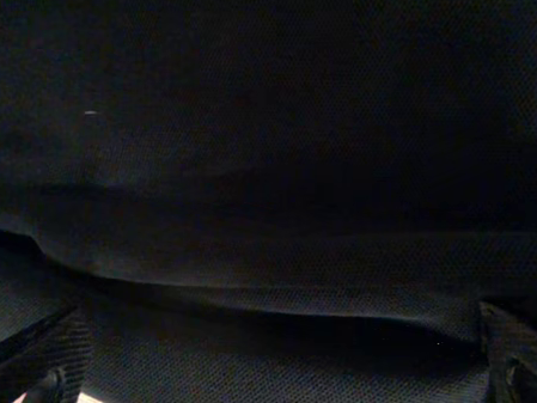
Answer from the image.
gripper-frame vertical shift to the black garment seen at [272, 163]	up: 3.3 cm
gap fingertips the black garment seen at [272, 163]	4.2 cm
